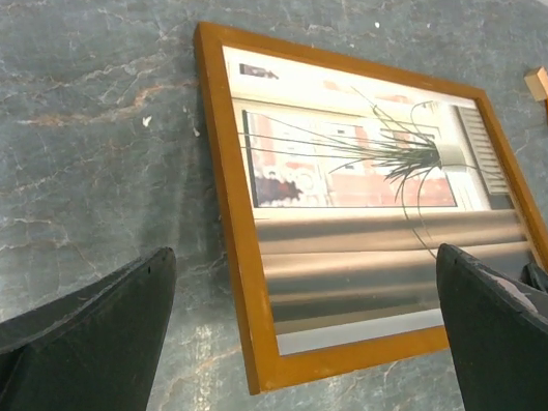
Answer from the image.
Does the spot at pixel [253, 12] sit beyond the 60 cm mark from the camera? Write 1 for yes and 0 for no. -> 0
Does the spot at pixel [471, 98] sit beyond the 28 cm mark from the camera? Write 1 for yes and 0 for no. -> 1
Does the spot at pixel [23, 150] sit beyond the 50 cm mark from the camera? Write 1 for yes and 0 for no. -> 0
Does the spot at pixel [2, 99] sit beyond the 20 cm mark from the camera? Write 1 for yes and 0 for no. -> 1
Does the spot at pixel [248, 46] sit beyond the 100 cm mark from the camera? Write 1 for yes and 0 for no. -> 0
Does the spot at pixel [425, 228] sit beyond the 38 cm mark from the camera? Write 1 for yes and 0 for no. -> 1
